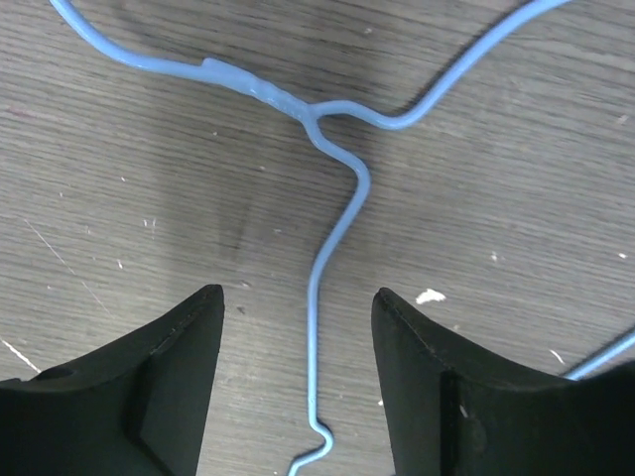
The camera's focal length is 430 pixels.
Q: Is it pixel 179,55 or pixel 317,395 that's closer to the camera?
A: Should be pixel 179,55.
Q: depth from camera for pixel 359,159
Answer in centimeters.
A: Somewhere near 13.4 cm.
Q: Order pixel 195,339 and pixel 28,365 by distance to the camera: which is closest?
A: It looks like pixel 195,339 is nearer.
